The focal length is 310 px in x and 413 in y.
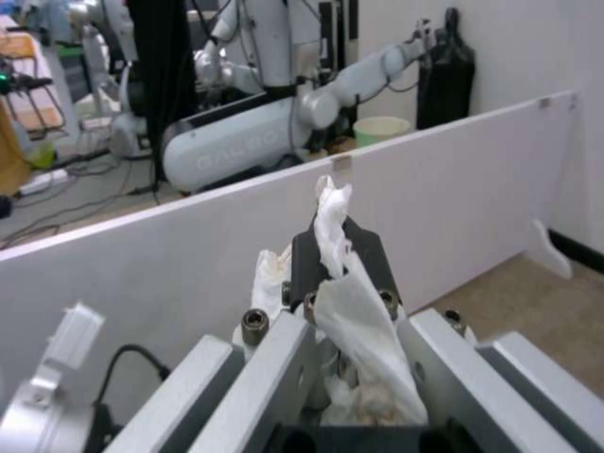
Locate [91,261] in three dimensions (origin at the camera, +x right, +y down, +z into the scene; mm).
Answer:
(-343, 44, 493)

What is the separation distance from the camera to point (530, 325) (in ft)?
2.791

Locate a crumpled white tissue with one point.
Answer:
(343, 277)

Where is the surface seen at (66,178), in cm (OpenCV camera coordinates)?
(-160.1, -23.5, 205.4)

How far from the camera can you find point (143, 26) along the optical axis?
156.7cm

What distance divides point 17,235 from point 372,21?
207.7 centimetres

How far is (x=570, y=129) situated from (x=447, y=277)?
1.828 feet

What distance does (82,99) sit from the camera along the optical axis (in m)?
2.863

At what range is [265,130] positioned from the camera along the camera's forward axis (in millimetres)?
1013

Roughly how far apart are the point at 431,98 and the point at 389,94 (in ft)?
1.334

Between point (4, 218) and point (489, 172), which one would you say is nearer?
point (489, 172)

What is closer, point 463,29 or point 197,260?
point 197,260

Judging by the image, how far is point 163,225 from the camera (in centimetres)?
52.8

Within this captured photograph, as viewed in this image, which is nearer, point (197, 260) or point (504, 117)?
point (197, 260)

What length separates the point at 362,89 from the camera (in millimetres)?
1006

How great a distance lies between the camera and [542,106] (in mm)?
893

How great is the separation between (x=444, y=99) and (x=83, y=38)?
7.994 ft

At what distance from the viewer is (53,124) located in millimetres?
3269
